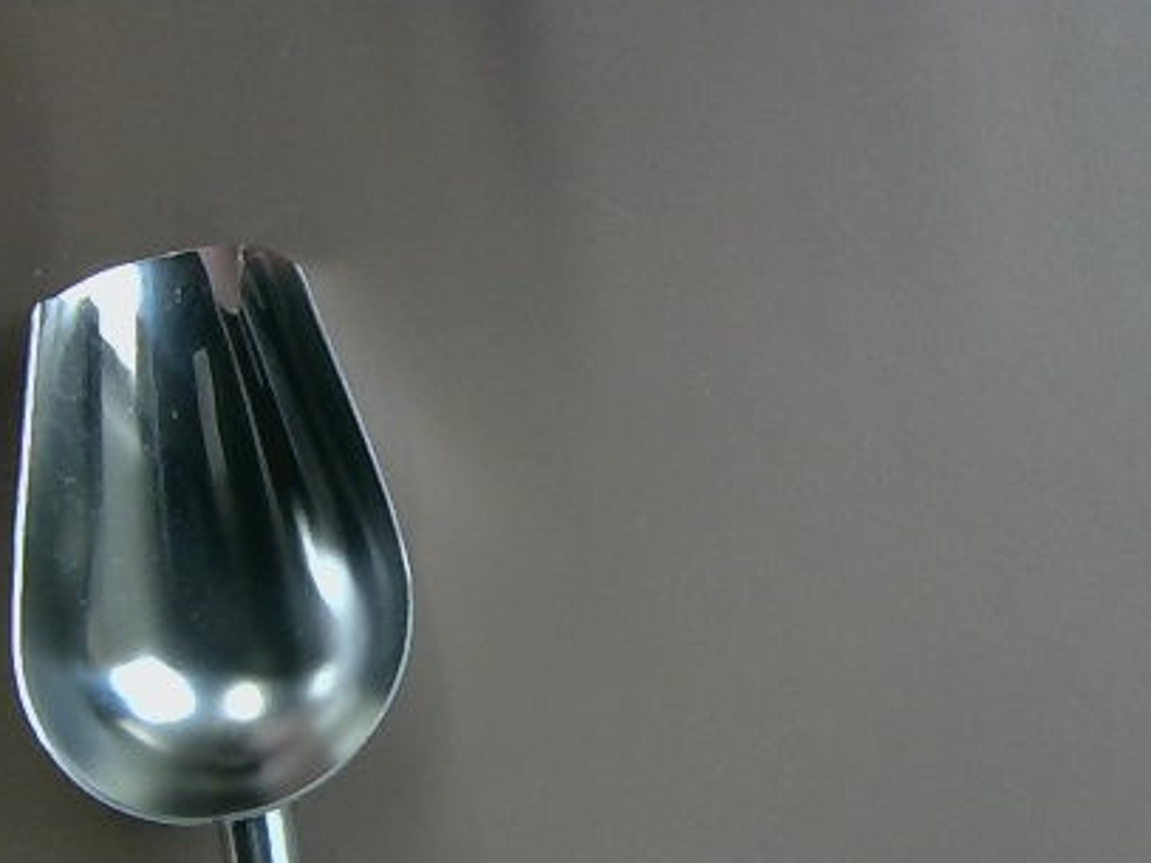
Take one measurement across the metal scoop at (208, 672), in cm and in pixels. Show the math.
Actual size ≈ 9.1 cm
Opposite edges: (18, 672), (400, 672)
Size in the image = 400 - 18 = 382 px
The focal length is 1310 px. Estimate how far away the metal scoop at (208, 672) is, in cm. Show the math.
Distance = focal length · actual size / size in the image = 1310 · 9.1 / 382 = 31.2 cm
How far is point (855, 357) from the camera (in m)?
0.37
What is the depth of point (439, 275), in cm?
35.9
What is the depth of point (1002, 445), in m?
0.37
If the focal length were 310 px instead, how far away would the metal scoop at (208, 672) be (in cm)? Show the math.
Distance = focal length · actual size / size in the image = 310 · 9.1 / 382 = 7.4 cm
